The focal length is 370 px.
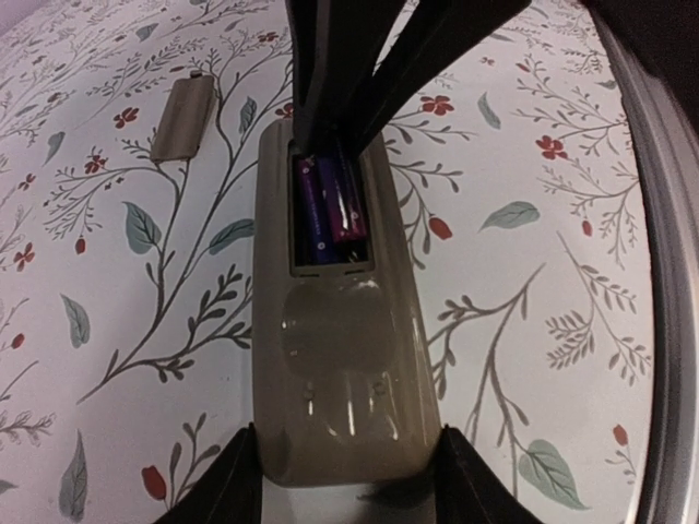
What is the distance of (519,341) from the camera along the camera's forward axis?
0.116 metres

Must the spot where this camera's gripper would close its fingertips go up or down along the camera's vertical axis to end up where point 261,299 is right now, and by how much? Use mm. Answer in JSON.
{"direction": "up", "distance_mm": 40}

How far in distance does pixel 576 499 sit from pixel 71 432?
0.170 m

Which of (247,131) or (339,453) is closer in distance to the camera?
(339,453)

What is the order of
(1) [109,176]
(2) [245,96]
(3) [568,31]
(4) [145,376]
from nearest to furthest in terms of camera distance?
(4) [145,376] → (1) [109,176] → (2) [245,96] → (3) [568,31]

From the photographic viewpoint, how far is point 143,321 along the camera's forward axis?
117mm

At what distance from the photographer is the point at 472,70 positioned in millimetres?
197

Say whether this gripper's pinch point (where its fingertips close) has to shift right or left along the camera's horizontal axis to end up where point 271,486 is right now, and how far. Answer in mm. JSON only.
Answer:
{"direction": "left", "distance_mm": 22}

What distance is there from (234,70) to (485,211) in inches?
6.22

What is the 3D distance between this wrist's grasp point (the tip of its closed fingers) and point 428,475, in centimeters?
2.6

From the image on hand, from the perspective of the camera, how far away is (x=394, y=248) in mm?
108

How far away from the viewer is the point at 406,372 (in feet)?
0.294

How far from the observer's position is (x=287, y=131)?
13.2 cm

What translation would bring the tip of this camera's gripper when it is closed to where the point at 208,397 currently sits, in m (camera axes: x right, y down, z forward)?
(-0.043, -0.008, 0.012)

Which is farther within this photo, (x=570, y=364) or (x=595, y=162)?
(x=595, y=162)

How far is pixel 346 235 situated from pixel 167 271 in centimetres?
7.0

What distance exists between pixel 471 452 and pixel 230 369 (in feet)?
0.245

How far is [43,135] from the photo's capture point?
0.170 meters

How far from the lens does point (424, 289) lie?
0.125 meters

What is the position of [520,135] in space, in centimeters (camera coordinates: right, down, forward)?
(8.8, -6.1, 16.7)

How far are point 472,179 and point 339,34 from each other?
98 millimetres

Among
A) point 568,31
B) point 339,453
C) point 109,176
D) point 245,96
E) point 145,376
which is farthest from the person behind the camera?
point 568,31

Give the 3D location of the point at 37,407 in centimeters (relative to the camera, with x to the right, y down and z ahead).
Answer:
(-11.4, 5.6, 9.7)

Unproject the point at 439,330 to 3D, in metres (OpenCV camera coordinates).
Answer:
(0.030, 0.024, 0.118)

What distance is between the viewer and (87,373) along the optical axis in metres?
0.106

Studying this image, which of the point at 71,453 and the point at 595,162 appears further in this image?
the point at 595,162

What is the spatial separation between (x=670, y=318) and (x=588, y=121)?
0.122m
